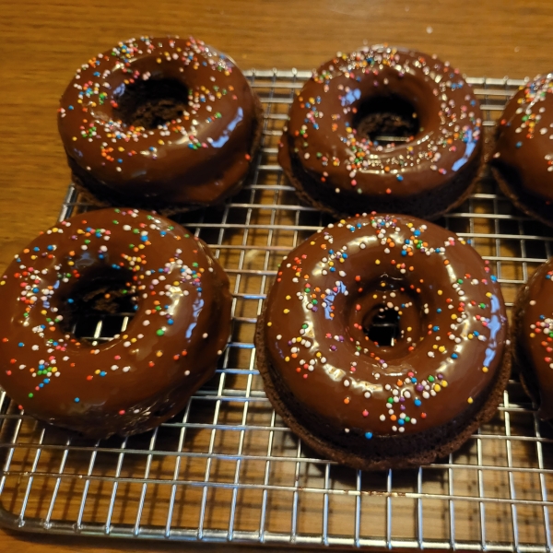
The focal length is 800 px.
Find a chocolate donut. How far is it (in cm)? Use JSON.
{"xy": [384, 342], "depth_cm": 28.4}
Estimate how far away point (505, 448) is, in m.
0.271
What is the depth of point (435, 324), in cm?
26.2
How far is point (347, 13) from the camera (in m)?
0.367
